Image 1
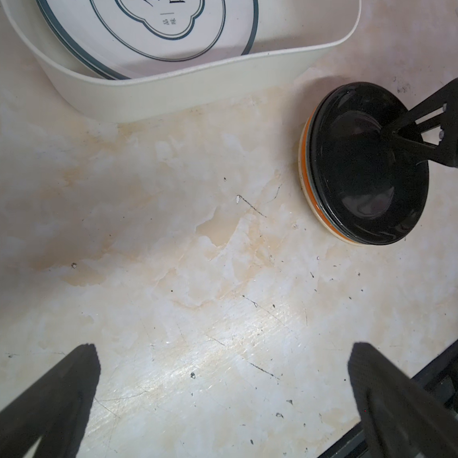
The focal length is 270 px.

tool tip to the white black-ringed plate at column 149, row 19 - 25.1 centimeters
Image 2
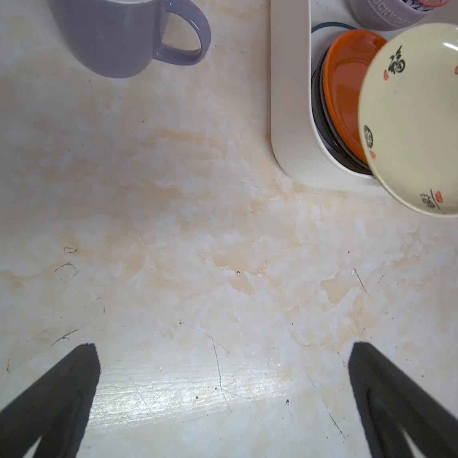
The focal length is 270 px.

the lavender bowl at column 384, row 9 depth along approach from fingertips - 30.7 centimeters
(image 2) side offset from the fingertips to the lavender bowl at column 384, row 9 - 19.3 centimeters right
